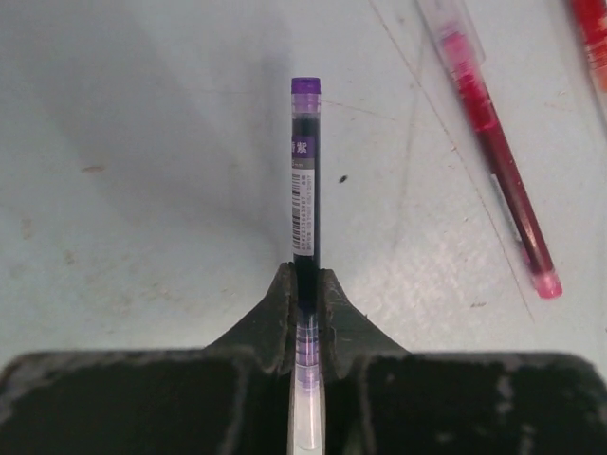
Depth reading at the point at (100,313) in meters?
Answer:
0.170 m
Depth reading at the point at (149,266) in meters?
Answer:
0.166 m
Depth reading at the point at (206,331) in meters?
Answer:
0.172 m
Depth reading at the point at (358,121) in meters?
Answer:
0.154 m
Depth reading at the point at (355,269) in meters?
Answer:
0.167 m
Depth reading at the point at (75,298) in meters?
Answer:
0.168 m
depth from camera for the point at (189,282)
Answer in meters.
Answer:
0.167 m
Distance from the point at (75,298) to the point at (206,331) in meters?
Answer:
0.054 m
